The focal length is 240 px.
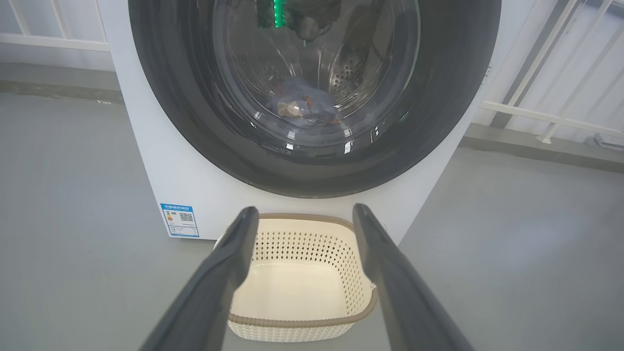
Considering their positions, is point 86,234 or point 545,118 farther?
point 545,118

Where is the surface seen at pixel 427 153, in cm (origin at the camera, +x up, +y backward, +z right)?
(2.9, -39.9, 19.6)

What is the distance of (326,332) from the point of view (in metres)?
0.388

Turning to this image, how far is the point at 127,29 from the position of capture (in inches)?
12.42

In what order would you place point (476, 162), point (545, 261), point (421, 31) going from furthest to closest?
point (476, 162)
point (545, 261)
point (421, 31)

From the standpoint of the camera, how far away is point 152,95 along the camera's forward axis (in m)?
0.370

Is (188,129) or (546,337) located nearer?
(188,129)

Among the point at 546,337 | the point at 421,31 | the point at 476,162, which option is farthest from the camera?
the point at 476,162

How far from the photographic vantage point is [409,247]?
667 mm

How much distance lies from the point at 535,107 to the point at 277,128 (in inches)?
66.08

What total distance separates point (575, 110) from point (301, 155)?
73.22 inches

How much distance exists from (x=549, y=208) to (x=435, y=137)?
0.968 meters

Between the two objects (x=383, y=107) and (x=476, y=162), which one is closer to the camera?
(x=383, y=107)

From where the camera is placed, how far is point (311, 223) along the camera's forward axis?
1.736ft

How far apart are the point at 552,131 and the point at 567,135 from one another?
0.449ft

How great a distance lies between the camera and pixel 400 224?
56.7 centimetres

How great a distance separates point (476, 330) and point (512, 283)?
0.708ft

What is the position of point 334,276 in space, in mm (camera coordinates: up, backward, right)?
(-250, -561, 56)

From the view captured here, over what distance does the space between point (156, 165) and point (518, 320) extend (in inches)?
33.74

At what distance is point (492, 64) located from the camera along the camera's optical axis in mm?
361

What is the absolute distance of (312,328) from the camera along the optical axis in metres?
0.353

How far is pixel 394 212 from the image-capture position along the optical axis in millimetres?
540

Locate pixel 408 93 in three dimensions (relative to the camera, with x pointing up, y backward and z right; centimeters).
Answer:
(11.9, -36.4, 15.1)
